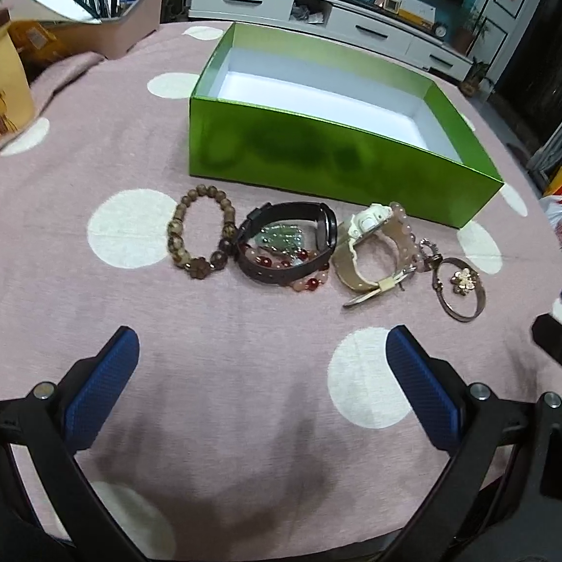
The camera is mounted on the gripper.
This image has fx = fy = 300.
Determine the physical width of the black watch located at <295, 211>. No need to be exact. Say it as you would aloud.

sixty-five millimetres

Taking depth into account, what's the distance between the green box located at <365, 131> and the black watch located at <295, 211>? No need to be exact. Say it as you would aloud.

seventy-six millimetres

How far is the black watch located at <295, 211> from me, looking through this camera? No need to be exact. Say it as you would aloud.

two hundred thirteen millimetres

